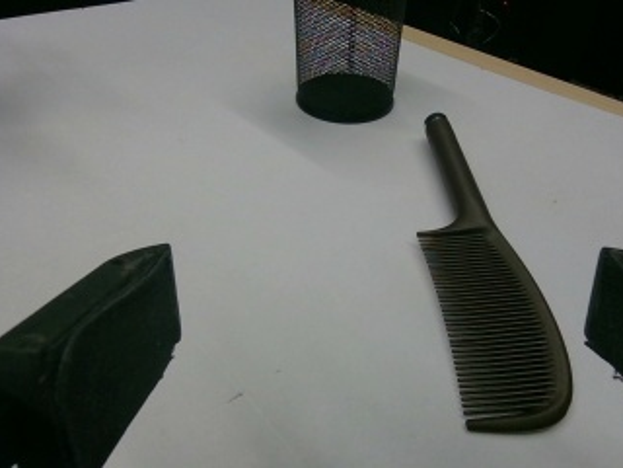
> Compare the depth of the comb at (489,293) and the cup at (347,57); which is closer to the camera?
the comb
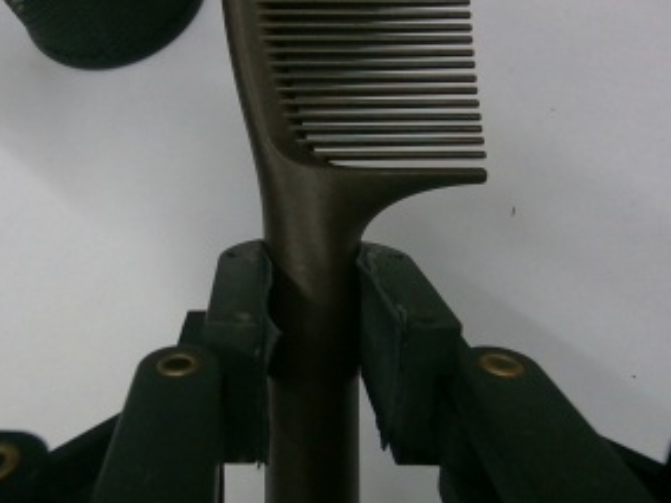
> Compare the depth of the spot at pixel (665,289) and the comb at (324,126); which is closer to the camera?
the comb at (324,126)
